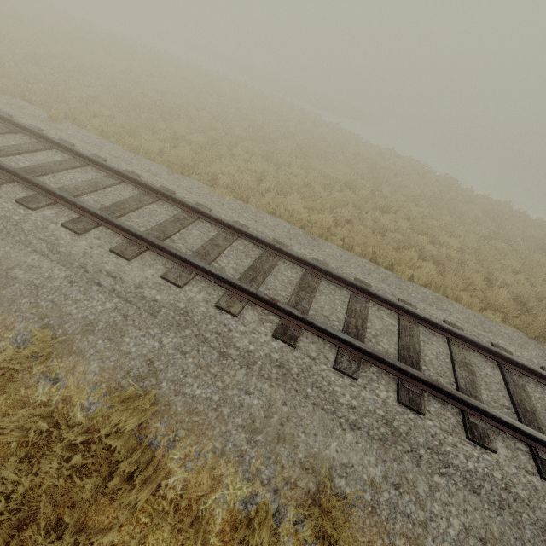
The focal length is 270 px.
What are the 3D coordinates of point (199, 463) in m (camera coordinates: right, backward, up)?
(-0.80, -2.95, -2.06)

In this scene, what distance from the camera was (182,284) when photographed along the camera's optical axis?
4285 mm

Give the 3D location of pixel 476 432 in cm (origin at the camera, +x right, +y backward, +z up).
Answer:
(281, -377, -220)

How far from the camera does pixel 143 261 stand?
4504 millimetres

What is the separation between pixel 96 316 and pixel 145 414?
1.54 metres

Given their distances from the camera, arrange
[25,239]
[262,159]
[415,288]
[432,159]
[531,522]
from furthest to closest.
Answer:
[432,159], [262,159], [415,288], [25,239], [531,522]

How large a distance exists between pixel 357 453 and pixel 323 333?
1603 mm

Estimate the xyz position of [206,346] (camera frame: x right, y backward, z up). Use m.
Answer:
(-0.94, -3.81, -1.03)

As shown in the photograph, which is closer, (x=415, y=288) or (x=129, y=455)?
(x=129, y=455)

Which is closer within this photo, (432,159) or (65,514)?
(65,514)

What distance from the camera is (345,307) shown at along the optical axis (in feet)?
16.7

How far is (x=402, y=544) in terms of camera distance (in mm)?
2805

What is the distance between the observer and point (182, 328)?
3.90 m

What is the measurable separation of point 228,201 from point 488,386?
6.71m

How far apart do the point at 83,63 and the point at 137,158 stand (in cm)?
1209

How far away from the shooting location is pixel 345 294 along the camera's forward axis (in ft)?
17.7

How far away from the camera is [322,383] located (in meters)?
3.76

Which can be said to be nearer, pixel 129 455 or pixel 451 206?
pixel 129 455

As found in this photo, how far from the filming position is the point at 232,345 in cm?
386

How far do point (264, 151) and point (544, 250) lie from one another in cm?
1395

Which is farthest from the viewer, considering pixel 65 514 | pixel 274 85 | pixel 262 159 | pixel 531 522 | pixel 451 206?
pixel 274 85

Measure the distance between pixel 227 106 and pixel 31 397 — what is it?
19017 millimetres
